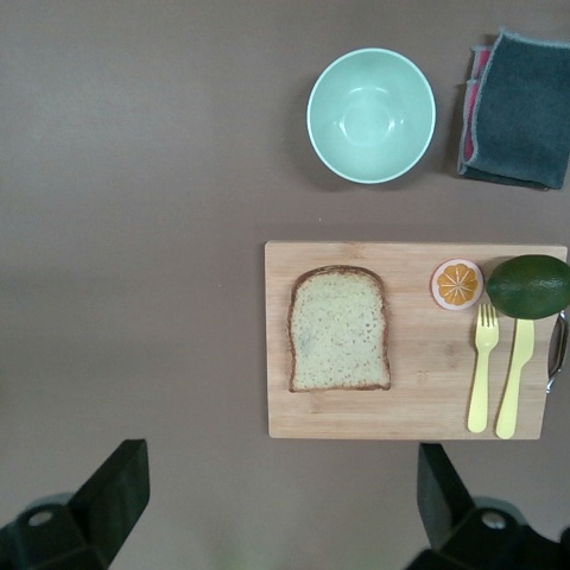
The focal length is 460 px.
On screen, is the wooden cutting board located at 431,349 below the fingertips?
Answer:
no
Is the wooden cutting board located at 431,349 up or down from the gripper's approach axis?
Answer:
down
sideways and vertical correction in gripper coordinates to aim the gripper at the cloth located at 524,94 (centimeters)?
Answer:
22.1 to the right; 21.8 up
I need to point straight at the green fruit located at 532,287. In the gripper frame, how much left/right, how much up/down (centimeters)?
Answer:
22.4 to the right; 2.6 up
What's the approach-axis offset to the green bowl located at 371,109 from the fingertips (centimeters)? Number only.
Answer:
32.8
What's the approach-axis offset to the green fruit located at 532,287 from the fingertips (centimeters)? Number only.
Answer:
28.7
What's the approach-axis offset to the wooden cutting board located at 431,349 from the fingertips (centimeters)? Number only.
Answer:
35.9
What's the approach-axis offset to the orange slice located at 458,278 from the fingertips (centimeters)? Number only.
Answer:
34.2
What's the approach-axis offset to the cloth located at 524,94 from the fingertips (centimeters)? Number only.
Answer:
31.9
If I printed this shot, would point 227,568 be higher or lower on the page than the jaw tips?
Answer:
lower
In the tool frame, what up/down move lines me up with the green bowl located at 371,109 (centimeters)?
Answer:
20.4 up
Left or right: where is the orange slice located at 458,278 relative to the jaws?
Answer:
right
